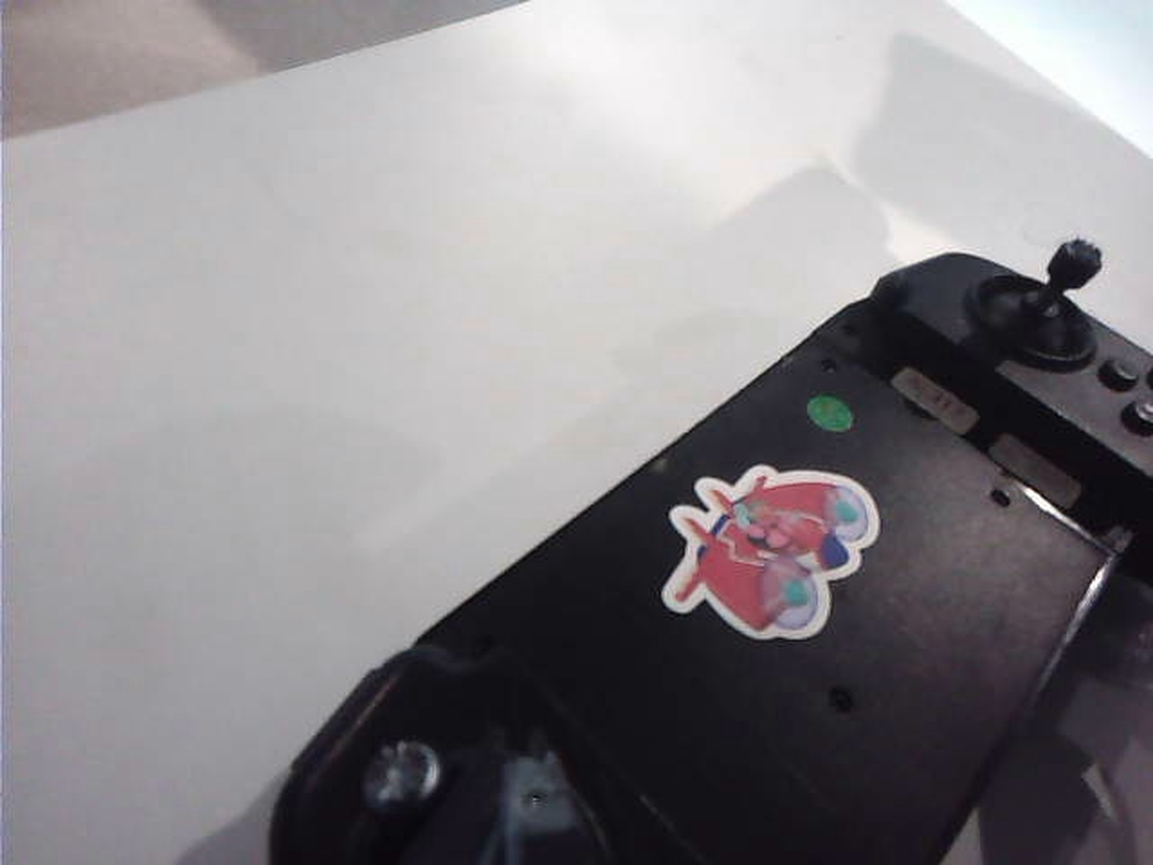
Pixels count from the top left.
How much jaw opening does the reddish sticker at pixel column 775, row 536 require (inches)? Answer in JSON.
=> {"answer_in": 1.4}
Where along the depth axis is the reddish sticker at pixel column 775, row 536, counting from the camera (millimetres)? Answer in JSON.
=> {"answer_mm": 158}
